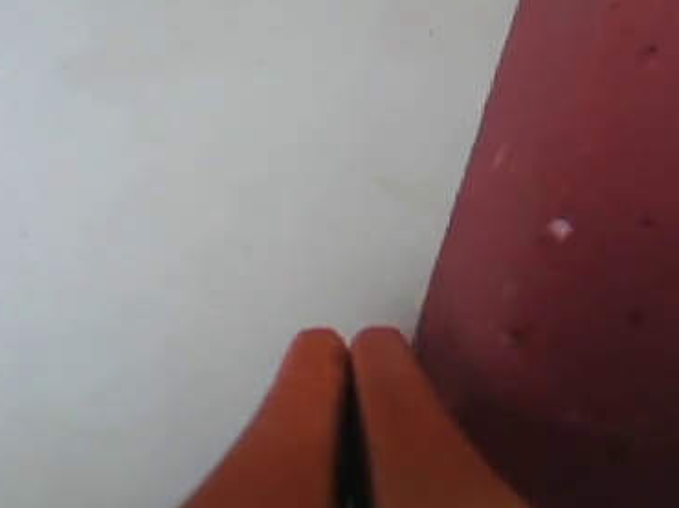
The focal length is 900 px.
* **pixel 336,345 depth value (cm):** 11
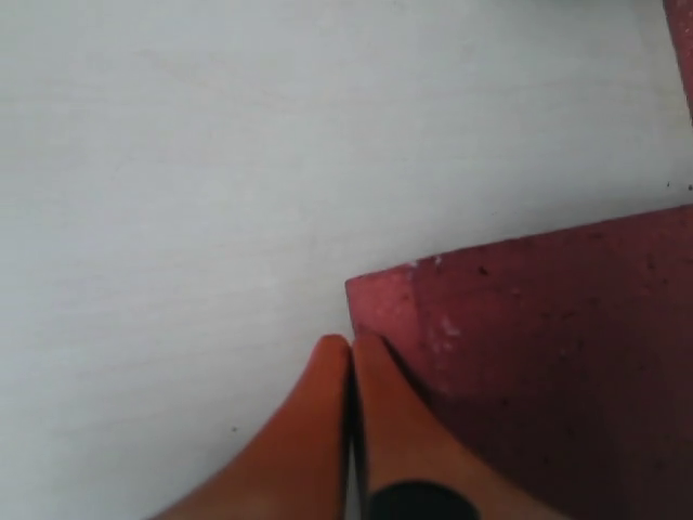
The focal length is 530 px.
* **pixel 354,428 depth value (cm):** 10
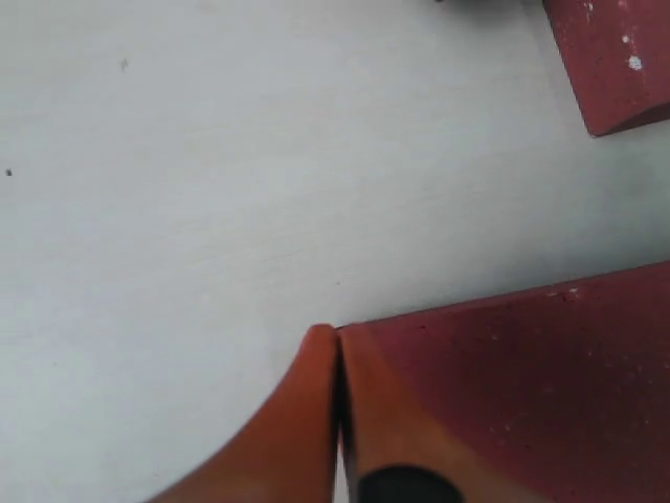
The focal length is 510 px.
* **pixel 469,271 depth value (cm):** 28
